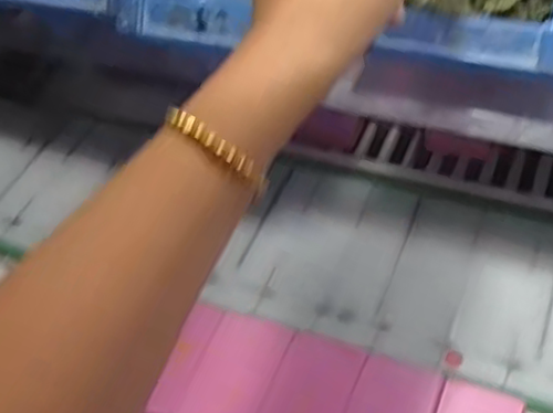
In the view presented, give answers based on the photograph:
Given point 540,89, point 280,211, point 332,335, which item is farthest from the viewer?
point 280,211

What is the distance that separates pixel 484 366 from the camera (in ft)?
1.329

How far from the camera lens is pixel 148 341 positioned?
27.4 centimetres

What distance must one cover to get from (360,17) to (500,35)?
0.112 meters

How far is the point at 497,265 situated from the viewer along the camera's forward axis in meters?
0.443

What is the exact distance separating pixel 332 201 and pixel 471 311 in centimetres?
12.3

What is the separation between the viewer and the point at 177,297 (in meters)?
0.278

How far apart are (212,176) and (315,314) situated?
197mm

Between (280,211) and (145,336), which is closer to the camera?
(145,336)

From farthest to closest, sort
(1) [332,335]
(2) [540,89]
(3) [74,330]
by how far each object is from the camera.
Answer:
(1) [332,335] > (2) [540,89] > (3) [74,330]

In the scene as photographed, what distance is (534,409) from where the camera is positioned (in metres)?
0.390

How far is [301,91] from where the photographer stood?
27.2 cm

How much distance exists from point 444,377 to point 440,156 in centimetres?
17.1

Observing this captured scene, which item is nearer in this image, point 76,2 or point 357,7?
point 357,7

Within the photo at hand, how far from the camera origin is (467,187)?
0.489 m

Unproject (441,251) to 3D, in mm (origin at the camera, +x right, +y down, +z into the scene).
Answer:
(104, 28, 457)

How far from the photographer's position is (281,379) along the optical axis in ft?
1.365

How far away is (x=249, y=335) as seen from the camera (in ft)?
1.429

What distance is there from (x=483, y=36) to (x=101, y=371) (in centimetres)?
23.6

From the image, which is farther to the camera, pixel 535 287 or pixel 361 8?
pixel 535 287

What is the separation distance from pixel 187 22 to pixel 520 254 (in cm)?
24.2

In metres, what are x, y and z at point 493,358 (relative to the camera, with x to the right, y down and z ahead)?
(0.121, 0.085, 0.407)

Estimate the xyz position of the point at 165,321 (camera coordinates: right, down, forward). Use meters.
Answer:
(-0.038, 0.040, 0.277)
